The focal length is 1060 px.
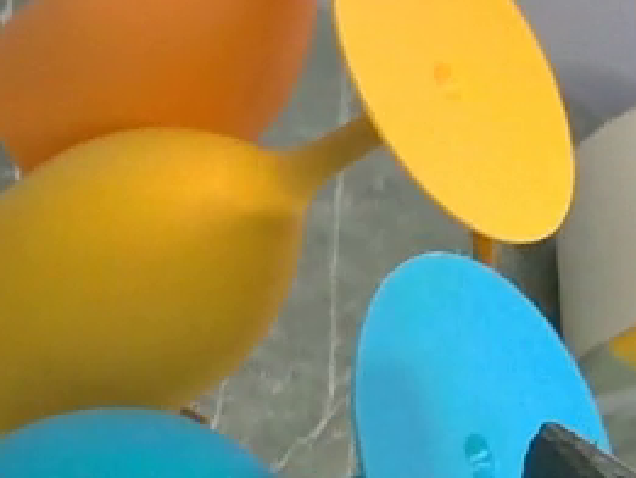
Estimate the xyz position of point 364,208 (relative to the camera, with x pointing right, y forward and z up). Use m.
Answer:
(0.031, 0.715, 0.019)

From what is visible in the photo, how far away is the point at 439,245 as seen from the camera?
755mm

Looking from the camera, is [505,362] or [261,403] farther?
[261,403]

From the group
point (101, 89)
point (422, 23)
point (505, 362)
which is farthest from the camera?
point (101, 89)

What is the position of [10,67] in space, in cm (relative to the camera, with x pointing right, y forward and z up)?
(-9.5, 32.8, 5.3)

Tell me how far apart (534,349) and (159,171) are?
4.31 inches

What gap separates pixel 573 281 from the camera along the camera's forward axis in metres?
0.737

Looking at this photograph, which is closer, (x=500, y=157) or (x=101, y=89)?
(x=500, y=157)

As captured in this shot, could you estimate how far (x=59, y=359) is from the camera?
0.273 metres

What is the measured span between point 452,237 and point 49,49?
0.489 m

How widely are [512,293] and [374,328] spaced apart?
4.1cm

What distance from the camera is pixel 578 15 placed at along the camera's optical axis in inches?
32.94

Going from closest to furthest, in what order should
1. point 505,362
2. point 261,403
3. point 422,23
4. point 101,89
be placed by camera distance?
point 505,362, point 422,23, point 101,89, point 261,403

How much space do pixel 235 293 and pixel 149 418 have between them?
4.5 cm

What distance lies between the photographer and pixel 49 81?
0.319 metres

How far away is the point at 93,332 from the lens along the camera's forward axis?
0.879 feet

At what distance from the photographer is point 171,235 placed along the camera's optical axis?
0.848ft

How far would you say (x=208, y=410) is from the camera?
56.4 centimetres

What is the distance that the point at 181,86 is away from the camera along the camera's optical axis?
0.311 meters

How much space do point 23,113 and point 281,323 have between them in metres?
0.319

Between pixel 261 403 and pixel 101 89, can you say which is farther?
pixel 261 403

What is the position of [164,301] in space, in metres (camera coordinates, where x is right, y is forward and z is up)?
(-0.039, 0.264, -0.016)

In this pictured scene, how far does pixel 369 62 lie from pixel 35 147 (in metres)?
0.161
